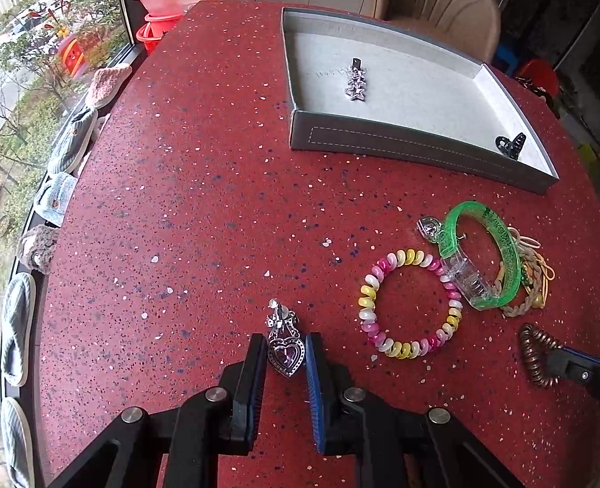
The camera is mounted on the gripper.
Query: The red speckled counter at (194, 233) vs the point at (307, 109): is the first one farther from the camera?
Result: Nope
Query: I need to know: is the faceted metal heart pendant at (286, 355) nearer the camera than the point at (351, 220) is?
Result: Yep
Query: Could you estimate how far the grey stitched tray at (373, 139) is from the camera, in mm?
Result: The depth is 173 mm.
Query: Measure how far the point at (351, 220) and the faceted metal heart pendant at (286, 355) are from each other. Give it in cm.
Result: Around 8.9 cm, point to point.
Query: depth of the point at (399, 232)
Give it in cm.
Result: 17.1 cm or so.
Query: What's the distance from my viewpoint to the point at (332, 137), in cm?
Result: Close to 17.2 cm.
